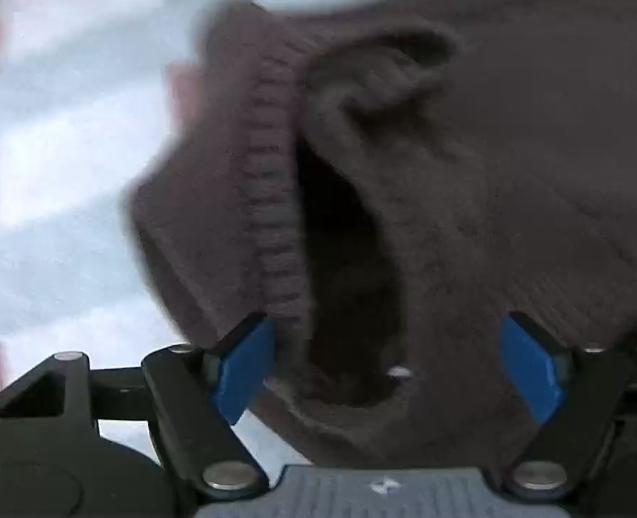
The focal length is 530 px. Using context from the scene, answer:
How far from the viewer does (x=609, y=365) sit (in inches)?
3.40

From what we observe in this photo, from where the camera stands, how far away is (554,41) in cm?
25.3

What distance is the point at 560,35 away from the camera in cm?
25.4

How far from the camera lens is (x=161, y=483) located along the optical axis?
64 mm

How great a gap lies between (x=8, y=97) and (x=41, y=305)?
0.515ft

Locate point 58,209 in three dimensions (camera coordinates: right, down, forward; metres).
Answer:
(-0.154, -0.026, 0.283)

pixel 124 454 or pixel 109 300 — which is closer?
pixel 124 454

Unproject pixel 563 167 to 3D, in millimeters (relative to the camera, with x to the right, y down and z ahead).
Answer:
(118, -43, 231)

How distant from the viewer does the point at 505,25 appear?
0.259 meters

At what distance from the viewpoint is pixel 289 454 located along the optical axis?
21.9cm

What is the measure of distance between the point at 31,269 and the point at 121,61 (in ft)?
0.465

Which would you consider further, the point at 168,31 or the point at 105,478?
the point at 168,31

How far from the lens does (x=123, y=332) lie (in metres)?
0.259

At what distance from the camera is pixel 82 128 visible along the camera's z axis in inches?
11.65

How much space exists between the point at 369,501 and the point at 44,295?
264 mm

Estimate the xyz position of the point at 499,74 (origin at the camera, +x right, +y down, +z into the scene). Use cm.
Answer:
(9.4, -9.6, 25.1)

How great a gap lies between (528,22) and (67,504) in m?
0.300

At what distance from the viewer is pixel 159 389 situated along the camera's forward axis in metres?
0.089

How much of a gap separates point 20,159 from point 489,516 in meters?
0.334

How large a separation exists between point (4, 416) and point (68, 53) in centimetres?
31.3
